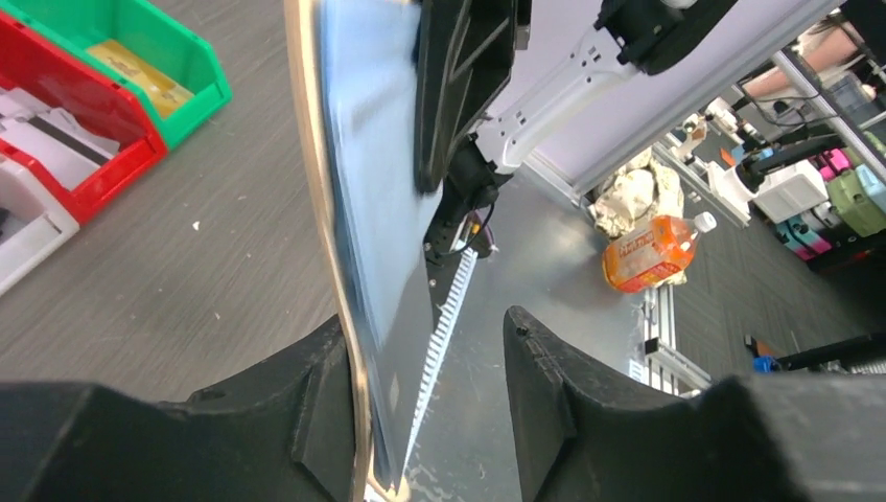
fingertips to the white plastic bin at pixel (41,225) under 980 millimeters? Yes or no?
Yes

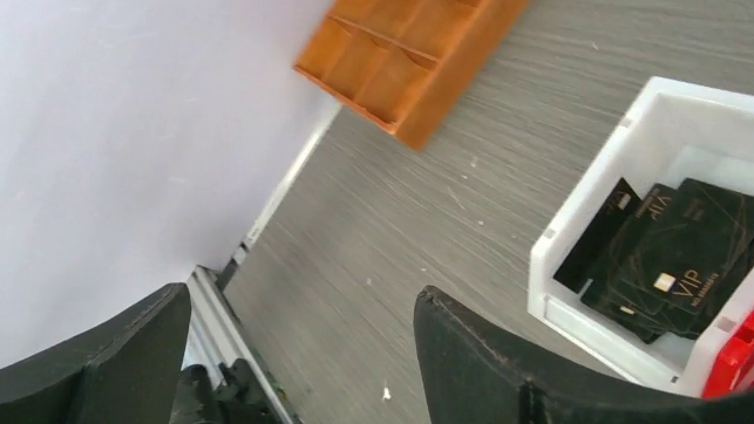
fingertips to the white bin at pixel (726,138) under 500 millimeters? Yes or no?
Yes

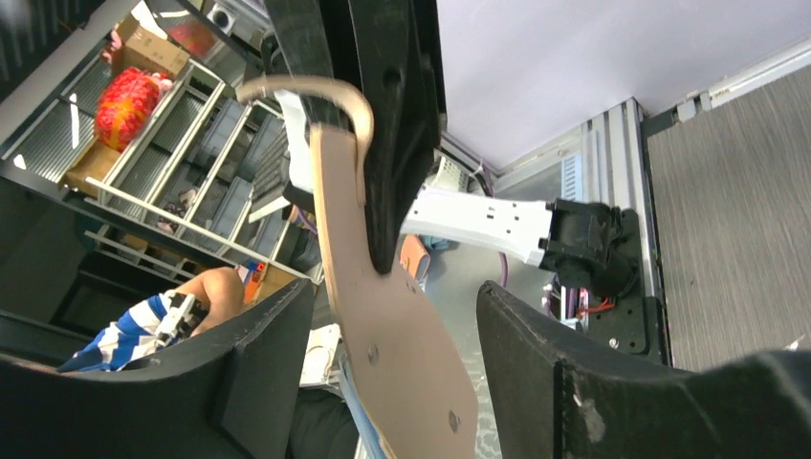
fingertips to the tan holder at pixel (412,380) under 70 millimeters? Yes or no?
Yes

